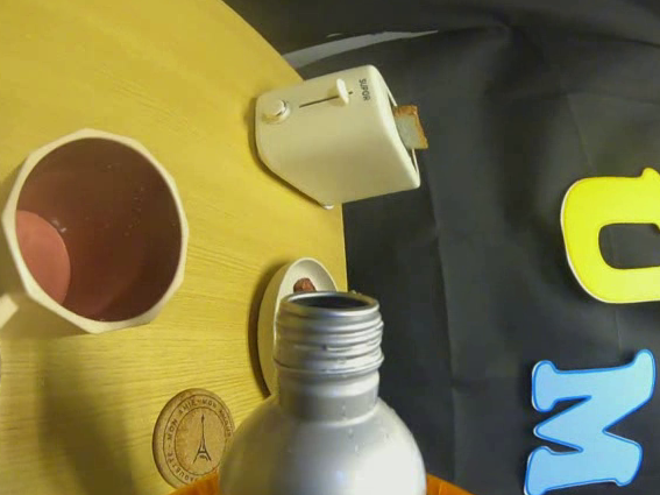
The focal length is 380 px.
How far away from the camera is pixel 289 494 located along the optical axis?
0.244 feet

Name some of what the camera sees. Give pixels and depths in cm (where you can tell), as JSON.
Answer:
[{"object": "small white dish", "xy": [270, 330]}, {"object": "round wooden coaster", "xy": [192, 438], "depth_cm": 23.1}, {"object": "silver uncapped bottle", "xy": [321, 464], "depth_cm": 7.9}, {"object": "cream toaster", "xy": [334, 131], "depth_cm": 41.3}, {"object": "cream faceted cup", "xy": [84, 237], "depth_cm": 16.8}]

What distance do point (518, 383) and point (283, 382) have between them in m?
0.68

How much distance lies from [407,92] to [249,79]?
471mm

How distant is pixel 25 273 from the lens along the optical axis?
0.08 meters

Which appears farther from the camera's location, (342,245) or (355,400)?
(342,245)

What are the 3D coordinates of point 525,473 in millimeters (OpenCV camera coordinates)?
(398, 484, 552)

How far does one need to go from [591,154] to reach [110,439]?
0.93 meters

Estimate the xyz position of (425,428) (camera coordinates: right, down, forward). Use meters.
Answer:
(0.189, 0.391, 0.641)

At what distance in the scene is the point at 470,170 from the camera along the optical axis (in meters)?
0.74

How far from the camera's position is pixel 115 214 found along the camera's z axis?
0.517ft

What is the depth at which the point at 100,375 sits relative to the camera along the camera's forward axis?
0.624ft

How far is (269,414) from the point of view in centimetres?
9.3

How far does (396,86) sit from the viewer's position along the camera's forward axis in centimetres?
85.0

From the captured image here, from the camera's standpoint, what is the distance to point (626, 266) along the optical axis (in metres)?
0.59

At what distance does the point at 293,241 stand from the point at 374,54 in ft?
2.44

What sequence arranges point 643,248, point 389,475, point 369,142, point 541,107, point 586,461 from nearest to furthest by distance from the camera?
point 389,475 → point 369,142 → point 586,461 → point 643,248 → point 541,107
